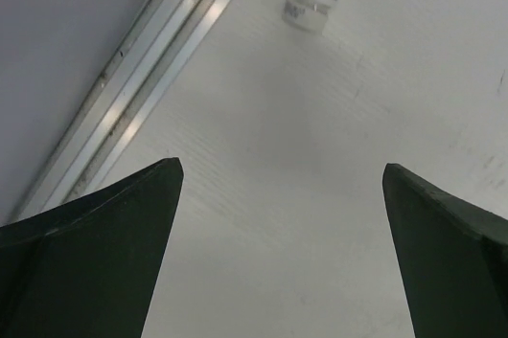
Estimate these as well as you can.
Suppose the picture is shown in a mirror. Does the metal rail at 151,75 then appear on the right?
yes
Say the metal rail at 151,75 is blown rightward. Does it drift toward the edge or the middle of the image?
the middle
